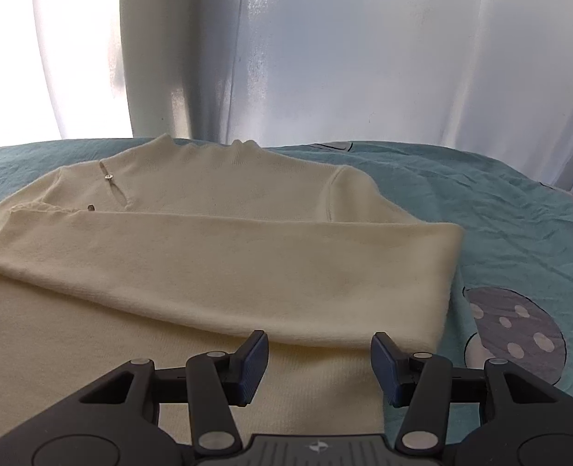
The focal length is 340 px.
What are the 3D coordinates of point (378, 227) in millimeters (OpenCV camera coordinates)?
(73, -5, 269)

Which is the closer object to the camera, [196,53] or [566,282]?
[566,282]

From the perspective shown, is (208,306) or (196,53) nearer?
(208,306)

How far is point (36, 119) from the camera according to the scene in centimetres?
50.6

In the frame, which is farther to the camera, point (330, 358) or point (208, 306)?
point (208, 306)

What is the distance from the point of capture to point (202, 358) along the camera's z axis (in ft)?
0.30

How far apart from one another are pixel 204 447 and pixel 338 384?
13.6 cm

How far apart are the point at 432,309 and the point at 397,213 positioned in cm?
10.1

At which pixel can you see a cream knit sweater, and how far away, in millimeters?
[202,186], 347 millimeters

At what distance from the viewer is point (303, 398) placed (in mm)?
170

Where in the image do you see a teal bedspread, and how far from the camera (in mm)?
(545, 242), 283 mm

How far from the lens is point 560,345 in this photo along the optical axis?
19.0 centimetres

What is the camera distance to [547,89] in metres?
0.40

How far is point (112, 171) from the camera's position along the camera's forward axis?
375 mm

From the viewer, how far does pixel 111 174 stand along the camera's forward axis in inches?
14.58

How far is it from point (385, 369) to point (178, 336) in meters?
0.14

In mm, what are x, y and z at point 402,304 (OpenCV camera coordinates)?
(75, 45, 212)

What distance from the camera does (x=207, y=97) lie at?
1.622 feet

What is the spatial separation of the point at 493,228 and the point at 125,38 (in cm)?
52.3
